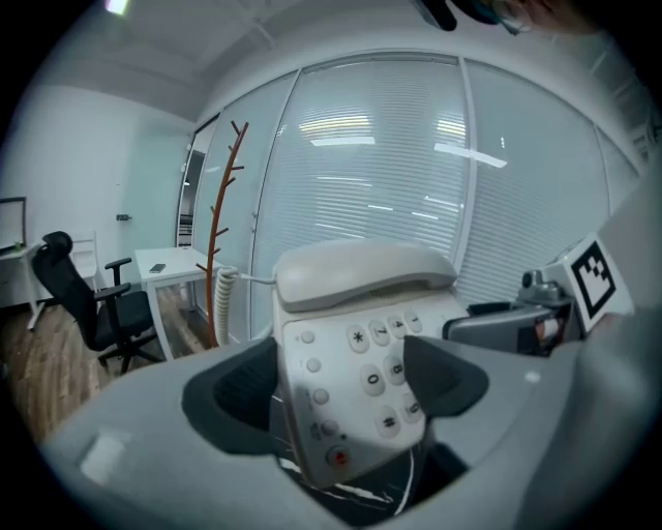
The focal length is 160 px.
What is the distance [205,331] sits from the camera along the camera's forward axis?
1.26 m

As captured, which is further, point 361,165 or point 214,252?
point 214,252

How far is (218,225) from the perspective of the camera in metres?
1.10

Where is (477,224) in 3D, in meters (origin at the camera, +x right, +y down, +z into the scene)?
(0.593, -0.166, 0.505)

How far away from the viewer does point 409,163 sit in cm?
57.5

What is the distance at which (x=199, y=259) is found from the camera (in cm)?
109.4

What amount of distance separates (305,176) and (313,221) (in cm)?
25.5

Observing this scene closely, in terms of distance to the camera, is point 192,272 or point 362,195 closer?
point 362,195

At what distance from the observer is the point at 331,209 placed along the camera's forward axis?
730 mm

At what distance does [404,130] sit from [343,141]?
0.982ft

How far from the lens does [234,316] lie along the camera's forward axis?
113.1 cm

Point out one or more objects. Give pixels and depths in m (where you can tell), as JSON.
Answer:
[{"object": "red button", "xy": [338, 455]}, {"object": "brown coat stand", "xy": [215, 232], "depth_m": 0.756}, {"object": "black chair", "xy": [98, 306]}, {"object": "keys", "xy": [373, 381]}, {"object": "desk telephone", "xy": [352, 311]}]

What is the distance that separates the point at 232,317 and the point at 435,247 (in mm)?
1503

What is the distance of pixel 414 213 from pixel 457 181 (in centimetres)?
24.4

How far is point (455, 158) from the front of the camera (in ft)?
1.63

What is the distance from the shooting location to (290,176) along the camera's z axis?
2.614 ft

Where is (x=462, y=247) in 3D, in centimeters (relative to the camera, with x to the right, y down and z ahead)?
(52.6, -6.6, 53.4)

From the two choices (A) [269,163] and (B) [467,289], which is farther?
(A) [269,163]
